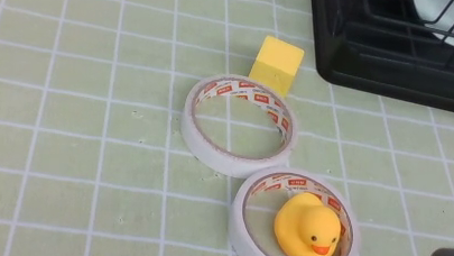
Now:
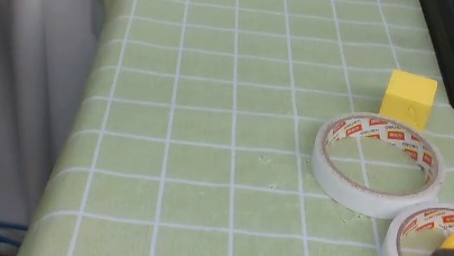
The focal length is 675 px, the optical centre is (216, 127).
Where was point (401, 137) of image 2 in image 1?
[266, 101]
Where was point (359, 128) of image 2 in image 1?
[229, 89]
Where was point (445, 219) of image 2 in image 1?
[290, 182]
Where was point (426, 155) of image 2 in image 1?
[284, 120]
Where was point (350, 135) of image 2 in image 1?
[220, 94]
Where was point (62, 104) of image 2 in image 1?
out of view
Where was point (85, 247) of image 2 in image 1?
out of view
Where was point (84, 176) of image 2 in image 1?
out of view
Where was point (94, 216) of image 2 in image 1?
out of view
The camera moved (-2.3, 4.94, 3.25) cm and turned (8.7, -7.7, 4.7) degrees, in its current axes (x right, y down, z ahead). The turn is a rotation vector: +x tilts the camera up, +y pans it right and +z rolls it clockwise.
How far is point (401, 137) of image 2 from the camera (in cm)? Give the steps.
Same point in image 1: (266, 101)
Lens distortion: small
Without the rotation = (266, 101) rotated by (-8.7, 7.7, -4.7) degrees = (361, 196)
Disparity in y = 196 - 137 = 59 px
Pixels from centre = 196 - 127 = 69 px
Depth = (focal length × move down - pixels from centre × move ahead) / disparity = (675 × 4.94 - 69 × 3.25) / 59 = (3334.5 - 224.25) / 59 = 3110.25 / 59 = 52.7 cm
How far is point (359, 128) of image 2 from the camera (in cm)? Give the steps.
Same point in image 1: (229, 89)
Lens distortion: small
Without the rotation = (229, 89) rotated by (-8.7, 7.7, -4.7) degrees = (322, 187)
Disparity in y = 187 - 128 = 59 px
Pixels from centre = 187 - 127 = 60 px
Depth = (focal length × move down - pixels from centre × move ahead) / disparity = (675 × 4.94 - 60 × 3.25) / 59 = (3334.5 - 195) / 59 = 3139.5 / 59 = 53.2 cm
